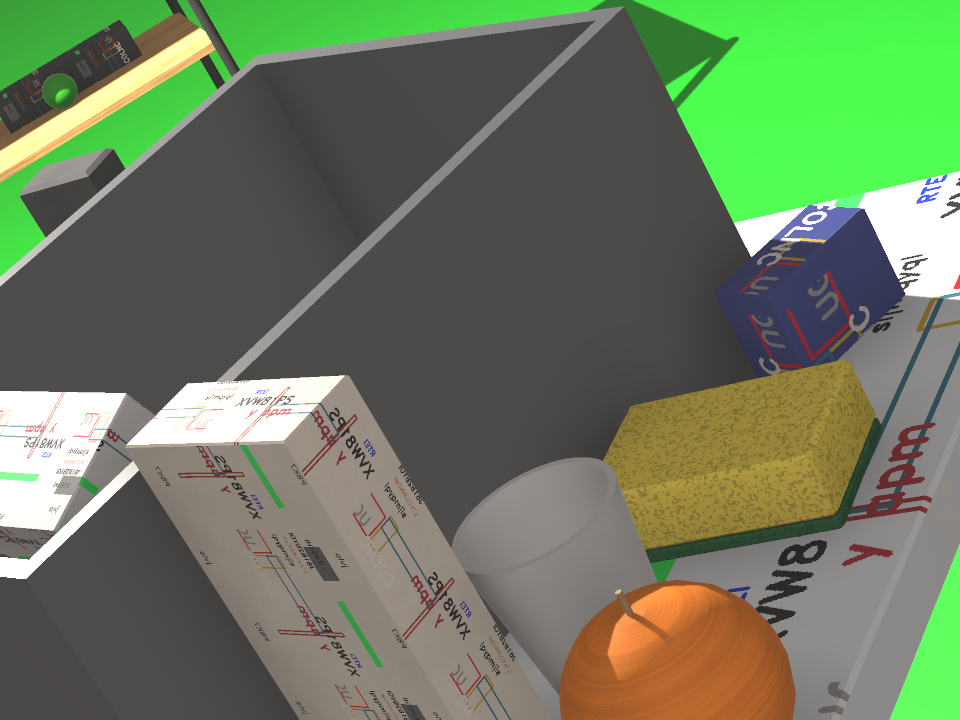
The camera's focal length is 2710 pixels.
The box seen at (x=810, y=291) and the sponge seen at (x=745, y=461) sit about 126mm from each other.
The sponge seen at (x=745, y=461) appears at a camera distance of 1073mm.
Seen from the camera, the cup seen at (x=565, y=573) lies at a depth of 982mm.
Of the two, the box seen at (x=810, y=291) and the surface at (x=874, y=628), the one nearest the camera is the surface at (x=874, y=628).
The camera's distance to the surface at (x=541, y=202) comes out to 1136mm.
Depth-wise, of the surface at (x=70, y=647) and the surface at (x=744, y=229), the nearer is the surface at (x=70, y=647).
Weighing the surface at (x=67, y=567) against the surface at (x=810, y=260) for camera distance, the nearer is the surface at (x=67, y=567).
